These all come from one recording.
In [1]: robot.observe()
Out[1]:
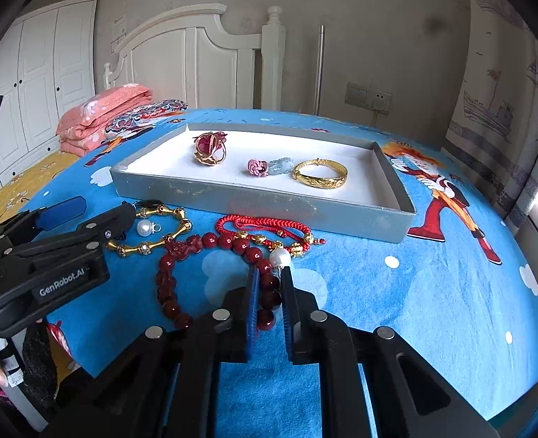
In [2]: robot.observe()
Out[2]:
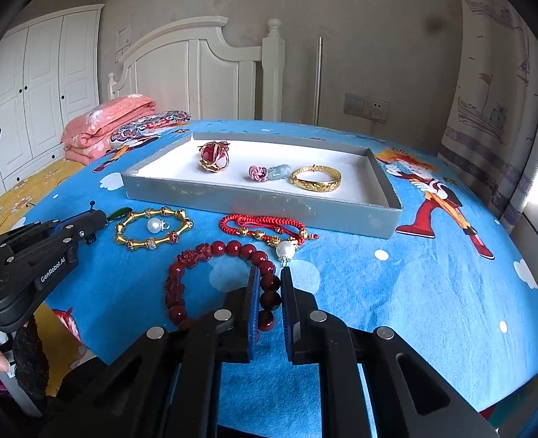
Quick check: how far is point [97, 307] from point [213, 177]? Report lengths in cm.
20
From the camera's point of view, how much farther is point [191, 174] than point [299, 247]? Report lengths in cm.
10
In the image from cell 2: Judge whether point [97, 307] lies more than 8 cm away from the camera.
Yes
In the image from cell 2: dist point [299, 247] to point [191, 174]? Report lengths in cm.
18
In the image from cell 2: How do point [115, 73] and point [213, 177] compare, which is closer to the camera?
point [213, 177]
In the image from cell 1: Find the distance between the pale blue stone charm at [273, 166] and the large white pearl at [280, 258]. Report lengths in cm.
12
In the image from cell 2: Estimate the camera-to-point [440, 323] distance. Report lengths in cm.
10
